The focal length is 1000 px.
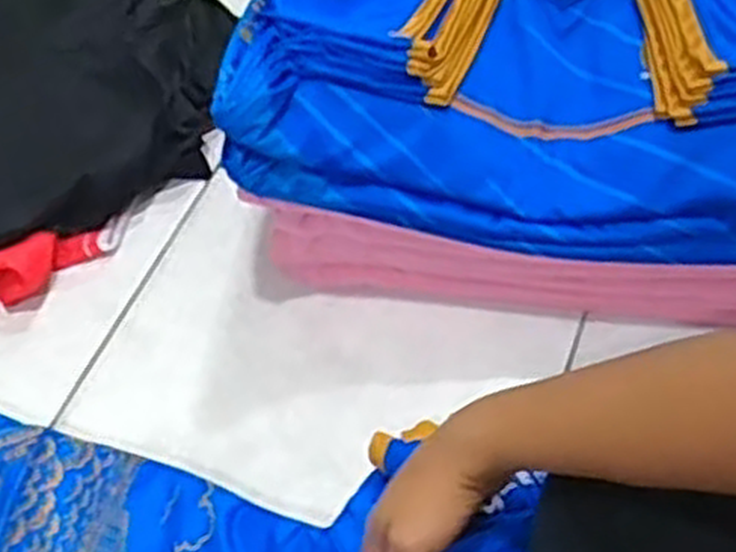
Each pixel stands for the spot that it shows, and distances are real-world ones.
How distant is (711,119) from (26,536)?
62.0 cm

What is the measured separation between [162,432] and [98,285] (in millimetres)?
187

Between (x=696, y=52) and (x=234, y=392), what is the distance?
481 millimetres

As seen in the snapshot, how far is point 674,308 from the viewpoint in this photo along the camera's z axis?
0.847 metres

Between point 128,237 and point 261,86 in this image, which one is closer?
point 261,86

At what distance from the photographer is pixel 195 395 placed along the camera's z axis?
0.879 metres

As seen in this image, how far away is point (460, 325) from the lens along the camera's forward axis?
0.907 m

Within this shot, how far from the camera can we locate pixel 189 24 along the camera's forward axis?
3.754ft

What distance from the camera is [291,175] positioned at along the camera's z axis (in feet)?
2.647

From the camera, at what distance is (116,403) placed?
874 mm

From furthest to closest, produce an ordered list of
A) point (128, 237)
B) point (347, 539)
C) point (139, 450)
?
point (128, 237), point (139, 450), point (347, 539)

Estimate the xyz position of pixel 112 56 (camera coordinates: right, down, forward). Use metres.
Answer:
(-0.281, -0.243, 1.133)

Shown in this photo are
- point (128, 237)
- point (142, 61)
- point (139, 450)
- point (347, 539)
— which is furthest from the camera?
point (142, 61)

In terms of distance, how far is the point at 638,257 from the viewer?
833 millimetres

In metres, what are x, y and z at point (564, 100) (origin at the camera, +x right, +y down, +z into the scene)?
(0.169, -0.150, 0.849)

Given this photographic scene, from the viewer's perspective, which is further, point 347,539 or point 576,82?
point 576,82

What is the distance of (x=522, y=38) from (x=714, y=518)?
0.471 metres

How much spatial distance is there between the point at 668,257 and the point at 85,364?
20.37 inches

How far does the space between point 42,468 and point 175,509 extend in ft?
0.390

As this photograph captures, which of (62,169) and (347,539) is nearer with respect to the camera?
(347,539)

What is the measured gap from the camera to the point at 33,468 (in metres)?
0.820

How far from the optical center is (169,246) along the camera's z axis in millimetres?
991

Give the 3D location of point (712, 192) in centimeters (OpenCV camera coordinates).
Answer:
(27.1, -6.6, 77.2)
